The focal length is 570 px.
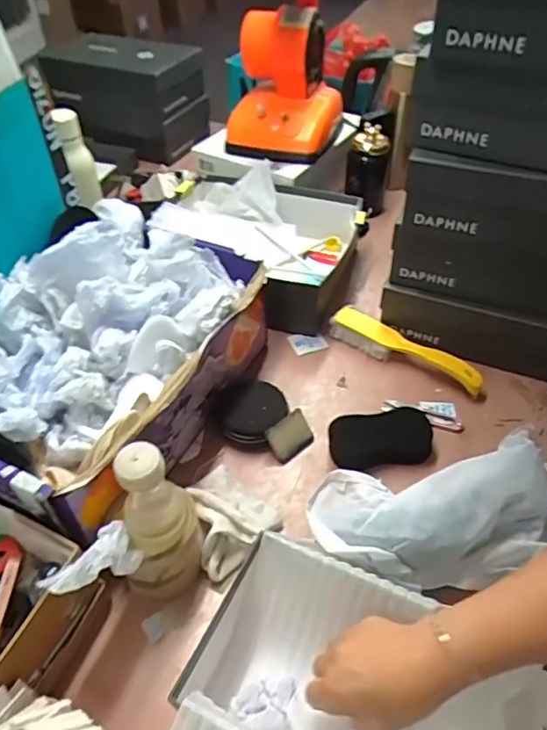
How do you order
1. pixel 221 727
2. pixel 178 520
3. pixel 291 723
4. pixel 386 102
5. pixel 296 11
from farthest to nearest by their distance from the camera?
pixel 386 102 > pixel 296 11 > pixel 178 520 > pixel 291 723 > pixel 221 727

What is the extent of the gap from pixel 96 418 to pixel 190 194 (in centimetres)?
51.9

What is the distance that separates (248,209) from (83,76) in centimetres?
47.5

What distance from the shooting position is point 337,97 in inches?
41.48

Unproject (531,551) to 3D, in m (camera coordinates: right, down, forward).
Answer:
(0.257, 0.185, 0.556)

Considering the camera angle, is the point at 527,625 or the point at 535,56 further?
the point at 535,56

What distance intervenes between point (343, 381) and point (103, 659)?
44.0 cm

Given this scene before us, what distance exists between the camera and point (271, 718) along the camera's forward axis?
1.560 feet

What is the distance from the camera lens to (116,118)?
1168mm

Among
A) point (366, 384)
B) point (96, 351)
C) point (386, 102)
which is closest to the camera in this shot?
point (96, 351)

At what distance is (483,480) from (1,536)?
0.492 meters

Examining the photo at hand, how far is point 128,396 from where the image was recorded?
0.628 metres

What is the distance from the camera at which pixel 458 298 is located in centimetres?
74.8

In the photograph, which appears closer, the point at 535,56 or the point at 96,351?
the point at 535,56

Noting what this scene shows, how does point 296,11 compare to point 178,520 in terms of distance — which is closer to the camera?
point 178,520

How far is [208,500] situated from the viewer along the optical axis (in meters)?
0.613

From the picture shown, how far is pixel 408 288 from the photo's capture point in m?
0.772

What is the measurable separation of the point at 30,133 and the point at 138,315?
266 mm

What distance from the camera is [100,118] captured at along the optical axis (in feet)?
3.941

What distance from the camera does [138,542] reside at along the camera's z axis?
1.763ft

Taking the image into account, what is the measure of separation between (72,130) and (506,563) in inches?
32.84

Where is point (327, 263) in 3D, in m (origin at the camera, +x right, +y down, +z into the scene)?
(0.091, -0.173, 0.960)

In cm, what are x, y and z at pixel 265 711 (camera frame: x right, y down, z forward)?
(-0.7, 29.5, 47.9)
